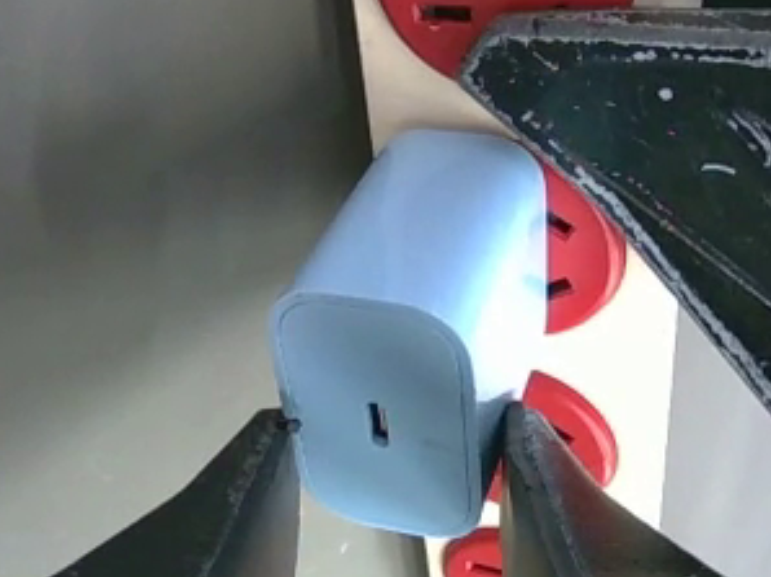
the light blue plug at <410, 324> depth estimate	12.3 centimetres
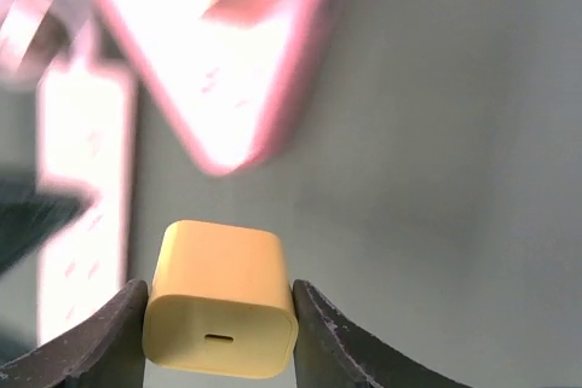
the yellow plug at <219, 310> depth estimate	12.6 centimetres
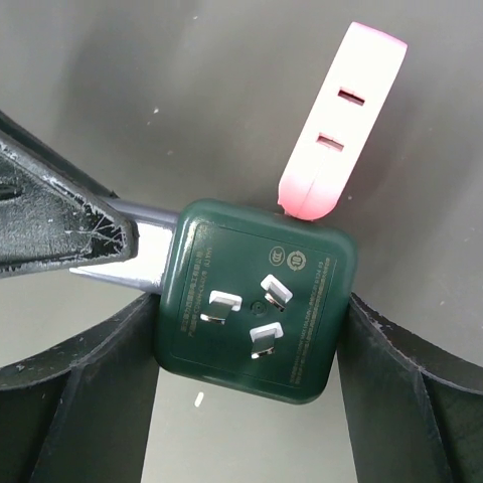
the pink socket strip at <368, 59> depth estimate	10.6 centimetres
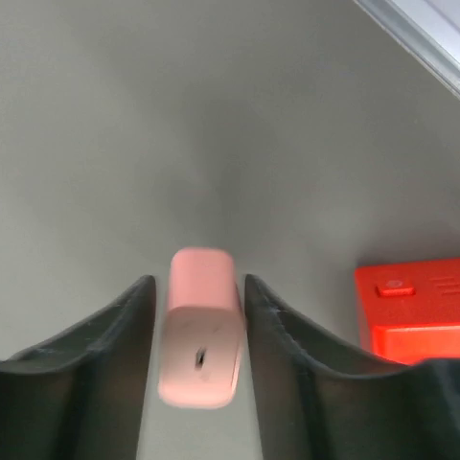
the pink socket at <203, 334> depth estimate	12.1 centimetres
